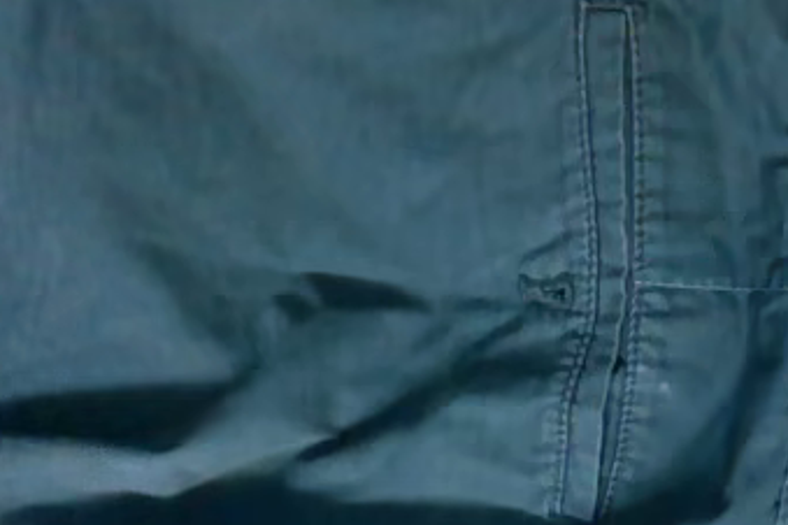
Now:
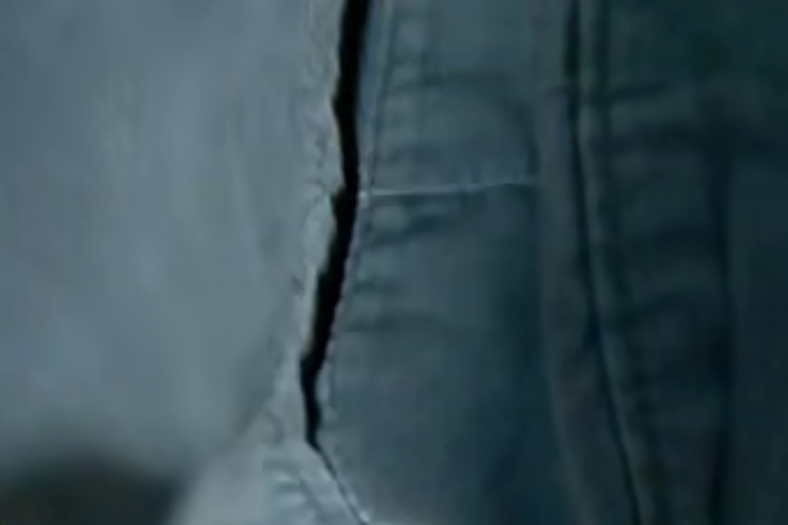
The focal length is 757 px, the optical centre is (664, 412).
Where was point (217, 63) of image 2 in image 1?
[273, 105]
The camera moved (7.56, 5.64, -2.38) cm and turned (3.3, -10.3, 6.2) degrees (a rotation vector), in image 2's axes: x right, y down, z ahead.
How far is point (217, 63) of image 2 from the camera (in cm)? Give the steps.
In image 1: (273, 105)
Lens distortion: small
Corrected for the turn = (273, 105) rotated by (-3.3, 10.3, -6.2) degrees = (413, 208)
Disparity in x = 413 - 217 = 196 px
Pixels from centre = 413 - 664 = -251 px
Depth = (focal length · move right - pixels from centre · move ahead) / disparity = (757 · 7.56 - (-251) · (-2.38)) / 196 = (5722.92 - 597.38) / 196 = 5125.54 / 196 = 26.2 cm
